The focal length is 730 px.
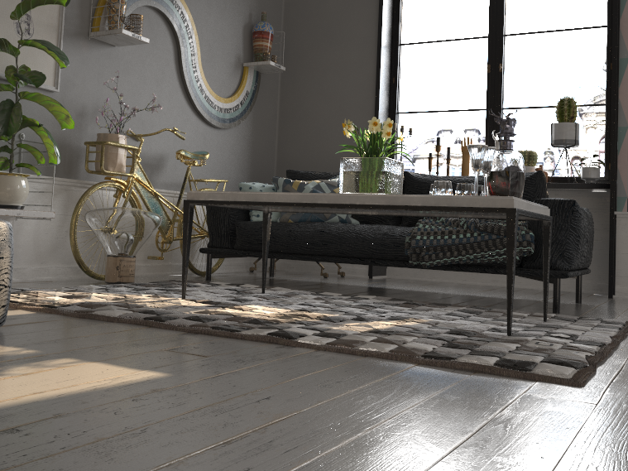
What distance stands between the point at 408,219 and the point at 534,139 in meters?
32.9

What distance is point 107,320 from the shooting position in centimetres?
257

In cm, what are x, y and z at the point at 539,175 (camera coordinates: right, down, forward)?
(136, -37, 447)

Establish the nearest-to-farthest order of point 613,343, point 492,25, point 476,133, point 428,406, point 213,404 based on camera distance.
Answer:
point 213,404 → point 428,406 → point 613,343 → point 492,25 → point 476,133

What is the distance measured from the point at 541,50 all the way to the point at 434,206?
35624mm

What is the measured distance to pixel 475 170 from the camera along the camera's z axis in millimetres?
3000

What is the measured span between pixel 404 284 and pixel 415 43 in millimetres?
2090

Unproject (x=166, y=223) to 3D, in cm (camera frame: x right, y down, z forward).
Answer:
(-98, -8, 485)

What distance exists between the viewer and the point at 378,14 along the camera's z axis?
6.05 m

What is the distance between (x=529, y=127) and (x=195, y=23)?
3271 cm

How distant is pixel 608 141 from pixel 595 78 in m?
31.7

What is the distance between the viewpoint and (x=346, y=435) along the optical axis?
1.29 metres

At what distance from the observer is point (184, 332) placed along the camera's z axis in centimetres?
242

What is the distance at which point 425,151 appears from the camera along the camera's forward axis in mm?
38130

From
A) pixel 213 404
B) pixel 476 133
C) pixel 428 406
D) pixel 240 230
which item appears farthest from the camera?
pixel 476 133

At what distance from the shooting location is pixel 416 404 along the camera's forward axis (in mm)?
1567

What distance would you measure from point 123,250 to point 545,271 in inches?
87.7

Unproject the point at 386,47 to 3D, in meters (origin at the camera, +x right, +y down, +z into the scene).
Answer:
(0.61, -1.58, 6.10)

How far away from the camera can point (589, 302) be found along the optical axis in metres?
4.65

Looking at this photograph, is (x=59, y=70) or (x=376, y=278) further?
(x=376, y=278)

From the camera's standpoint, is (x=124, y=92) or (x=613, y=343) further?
(x=124, y=92)

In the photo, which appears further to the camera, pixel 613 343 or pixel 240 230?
pixel 240 230

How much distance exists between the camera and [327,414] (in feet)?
4.70
